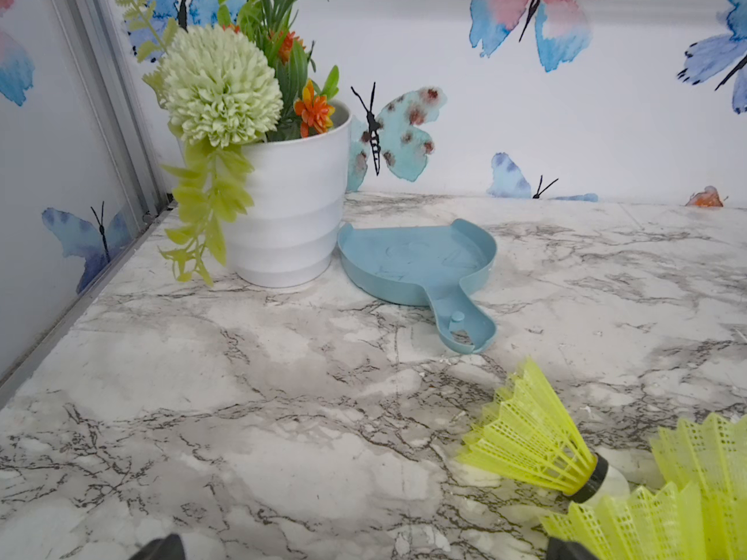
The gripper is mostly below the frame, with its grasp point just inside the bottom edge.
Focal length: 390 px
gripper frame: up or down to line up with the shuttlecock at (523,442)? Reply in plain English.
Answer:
It's down in the gripper's frame.
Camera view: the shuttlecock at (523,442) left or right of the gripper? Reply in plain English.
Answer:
The shuttlecock at (523,442) lies to the gripper's right.
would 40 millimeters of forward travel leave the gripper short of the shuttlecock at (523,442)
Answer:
yes
